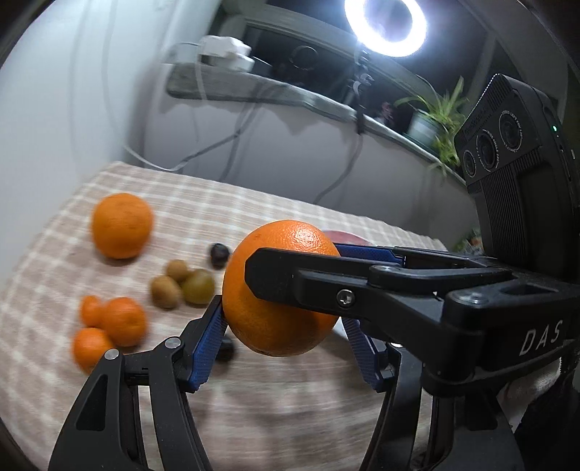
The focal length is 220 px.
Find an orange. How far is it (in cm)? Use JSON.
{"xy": [121, 224], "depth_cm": 16.6}
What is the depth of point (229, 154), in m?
0.485
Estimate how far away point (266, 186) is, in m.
0.548
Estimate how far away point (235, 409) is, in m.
0.125
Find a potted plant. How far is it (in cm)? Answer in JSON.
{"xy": [434, 128], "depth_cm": 49.1}
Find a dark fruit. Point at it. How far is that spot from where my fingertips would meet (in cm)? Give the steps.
Where the fingertips would meet: pixel (285, 298), depth ≈ 13.1 cm
Dark fruit: pixel (220, 252), depth ≈ 22.4 cm
Ahead = object depth − fingertip depth = 22.4 − 13.1 = 9.3 cm
Right of the fingertips ≈ -6.7 cm
Down from the fingertips ≈ -2.2 cm
Distance = √(ahead² + right² + down²) = √(9.3² + (-6.7)² + (-2.2)²) = 11.7 cm
